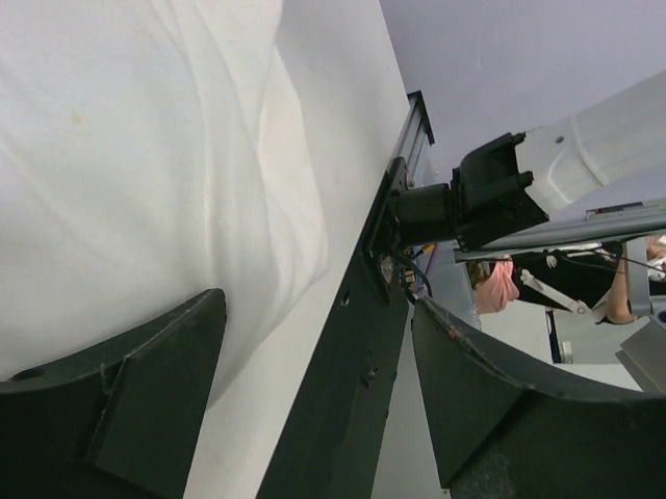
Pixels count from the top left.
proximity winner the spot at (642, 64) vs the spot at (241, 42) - The spot at (241, 42)
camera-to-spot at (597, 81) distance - 580 millimeters
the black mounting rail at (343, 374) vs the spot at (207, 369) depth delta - 172 millimeters
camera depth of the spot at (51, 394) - 59 millimeters
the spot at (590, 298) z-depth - 1314 millimeters
